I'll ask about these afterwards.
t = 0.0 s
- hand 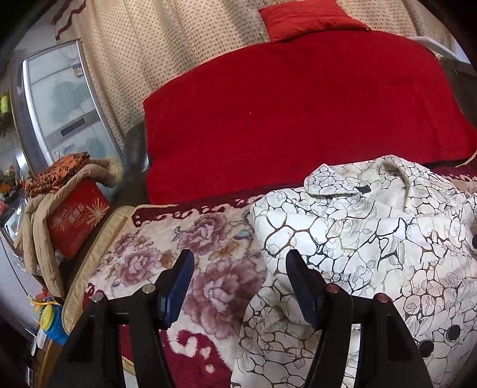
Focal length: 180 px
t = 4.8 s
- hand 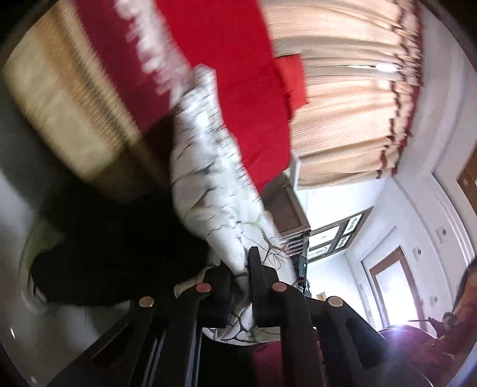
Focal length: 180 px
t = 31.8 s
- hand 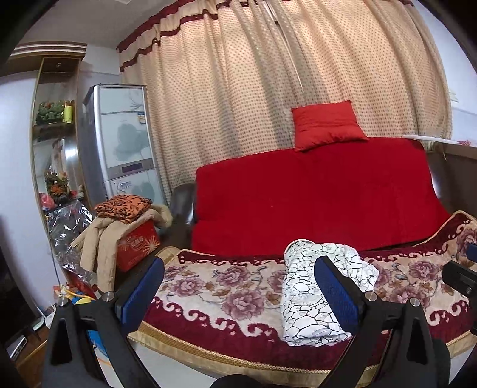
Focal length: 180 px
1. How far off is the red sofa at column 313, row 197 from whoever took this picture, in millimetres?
Approx. 806 mm.
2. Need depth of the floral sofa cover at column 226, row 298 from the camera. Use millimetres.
Approx. 557 mm.
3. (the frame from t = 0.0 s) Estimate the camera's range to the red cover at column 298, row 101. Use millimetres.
Approx. 470 mm.
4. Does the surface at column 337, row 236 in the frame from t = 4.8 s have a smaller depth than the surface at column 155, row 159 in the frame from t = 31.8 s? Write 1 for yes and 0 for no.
0
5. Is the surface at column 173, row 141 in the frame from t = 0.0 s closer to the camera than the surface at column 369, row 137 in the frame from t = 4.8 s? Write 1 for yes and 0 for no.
1
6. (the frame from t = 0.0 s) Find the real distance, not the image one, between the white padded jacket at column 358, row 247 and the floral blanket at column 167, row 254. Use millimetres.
Approx. 366 mm.
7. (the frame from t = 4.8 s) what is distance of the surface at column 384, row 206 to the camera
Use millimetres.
Approx. 2390 mm.
